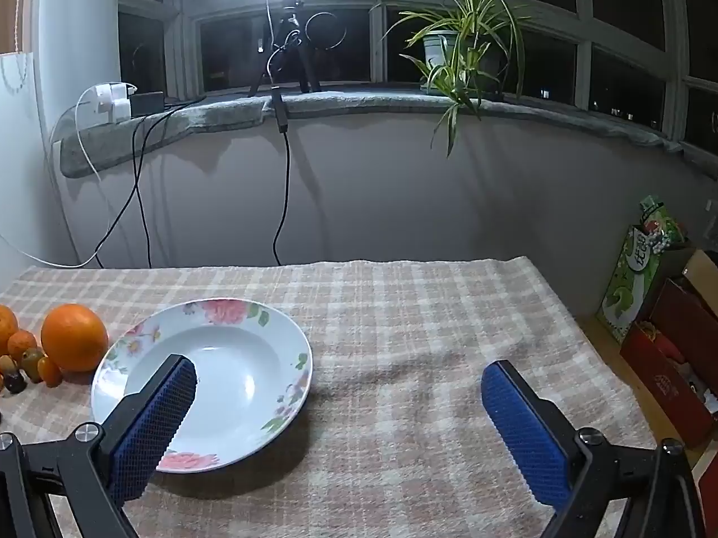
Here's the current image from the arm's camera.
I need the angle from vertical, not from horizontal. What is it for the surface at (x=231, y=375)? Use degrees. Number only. 87
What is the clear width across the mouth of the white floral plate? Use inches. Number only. 6.4
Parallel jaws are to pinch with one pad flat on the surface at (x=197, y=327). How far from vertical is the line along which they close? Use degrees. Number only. 34
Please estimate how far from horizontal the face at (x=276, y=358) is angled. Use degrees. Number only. 30
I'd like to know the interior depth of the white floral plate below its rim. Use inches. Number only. 1.1
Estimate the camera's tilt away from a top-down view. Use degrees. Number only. 59
